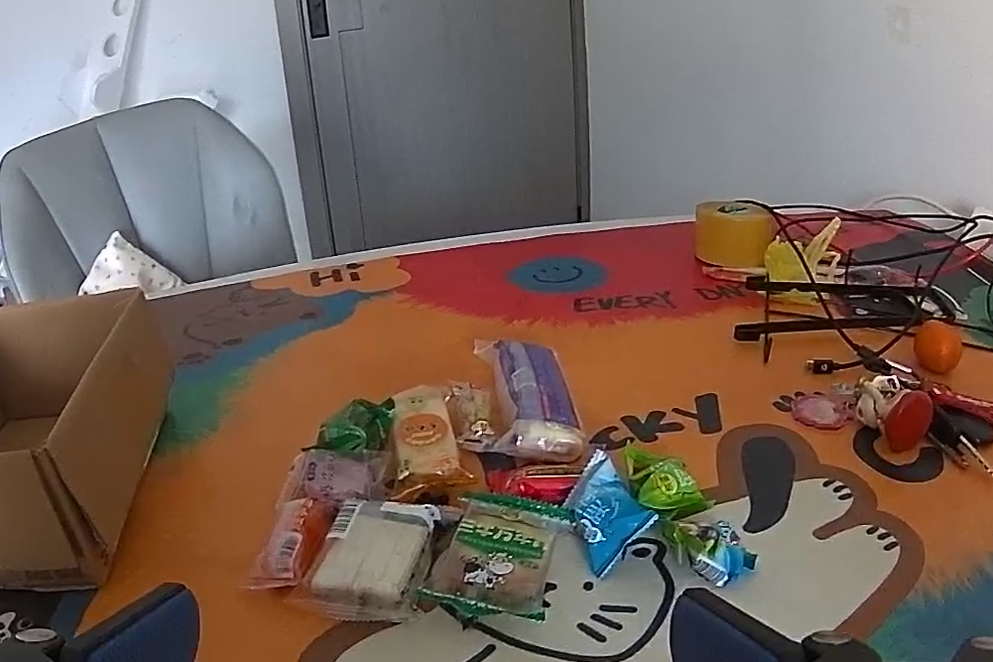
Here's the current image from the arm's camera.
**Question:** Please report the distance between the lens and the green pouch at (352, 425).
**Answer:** 444 mm.

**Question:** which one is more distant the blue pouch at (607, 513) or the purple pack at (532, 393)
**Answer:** The purple pack.

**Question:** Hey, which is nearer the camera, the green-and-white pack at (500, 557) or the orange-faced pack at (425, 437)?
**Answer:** The green-and-white pack.

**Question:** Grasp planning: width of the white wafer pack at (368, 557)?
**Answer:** 54 mm.

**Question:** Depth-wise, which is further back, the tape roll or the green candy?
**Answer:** The tape roll.

